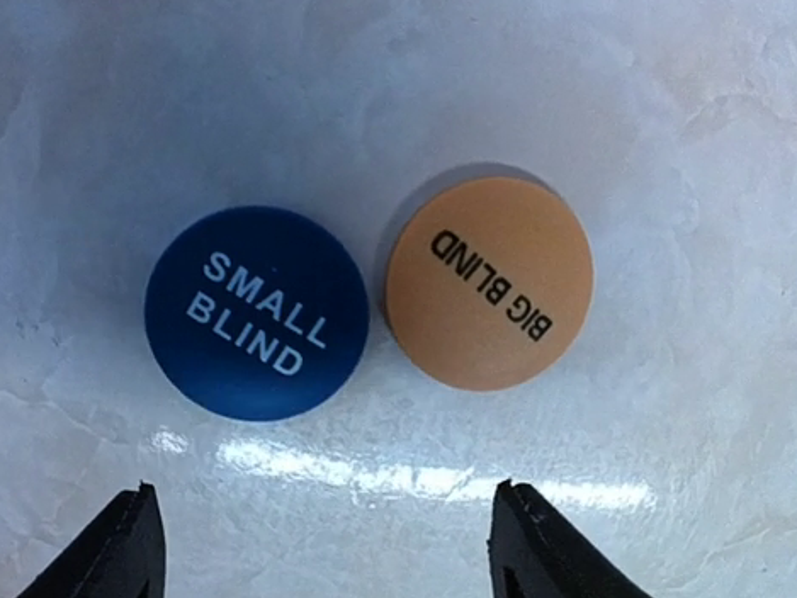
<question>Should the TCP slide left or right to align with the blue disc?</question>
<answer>left</answer>
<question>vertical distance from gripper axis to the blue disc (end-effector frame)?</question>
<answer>up 16 millimeters</answer>
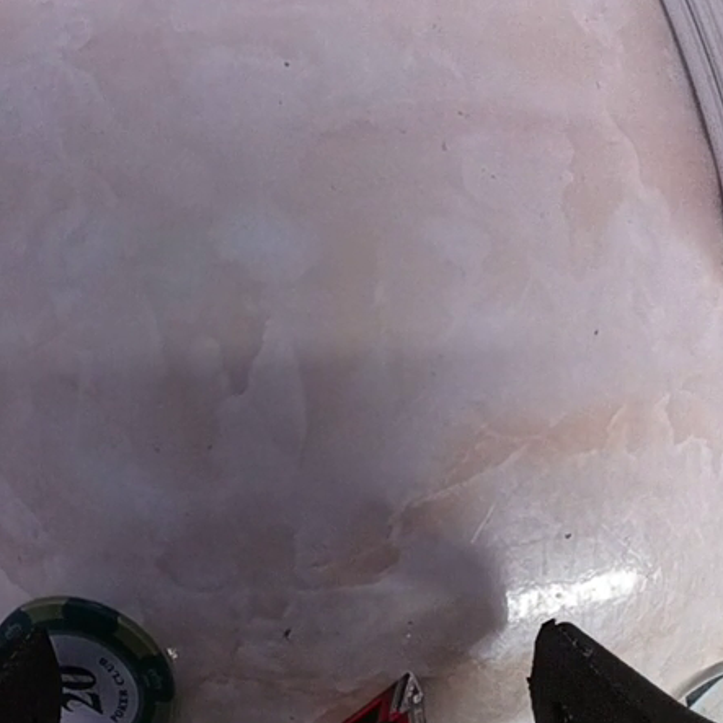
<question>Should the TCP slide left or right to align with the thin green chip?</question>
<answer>left</answer>
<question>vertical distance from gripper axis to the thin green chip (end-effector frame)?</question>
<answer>down 11 millimeters</answer>
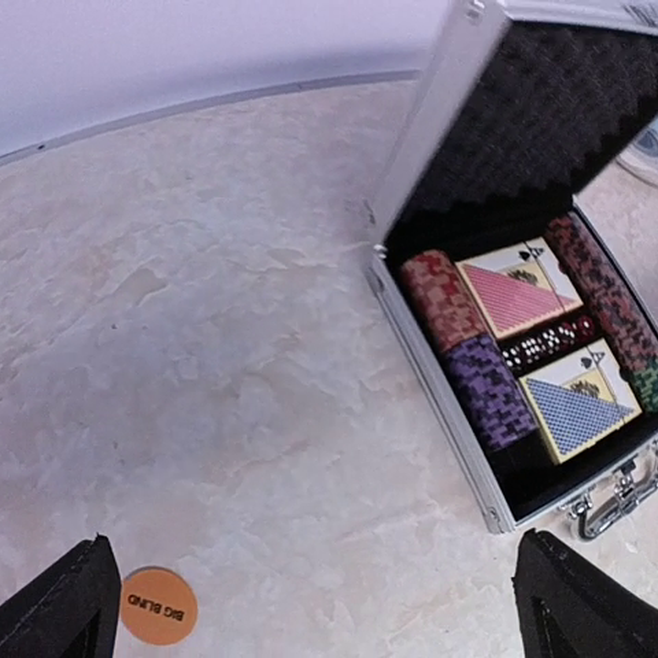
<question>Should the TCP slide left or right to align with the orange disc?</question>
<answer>left</answer>
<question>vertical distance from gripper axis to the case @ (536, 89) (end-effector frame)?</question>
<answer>up 107 millimeters</answer>
